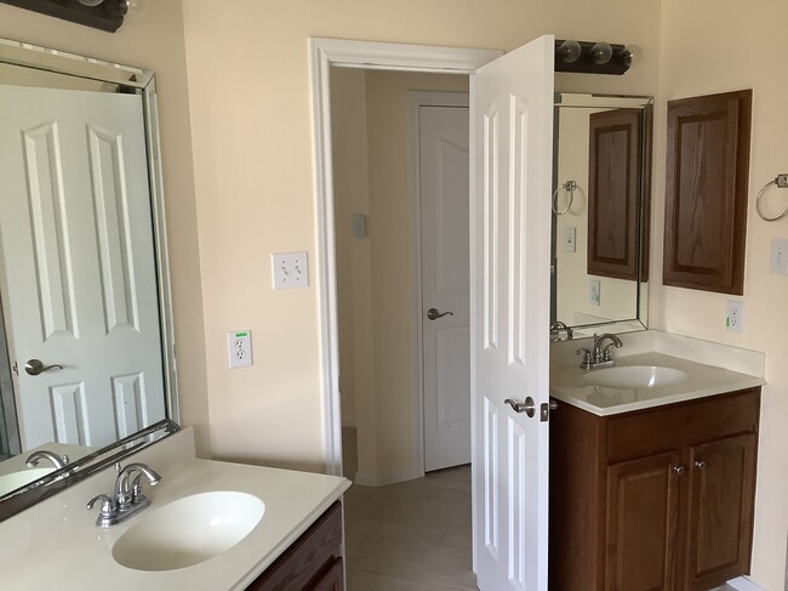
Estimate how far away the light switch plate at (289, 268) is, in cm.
214.5
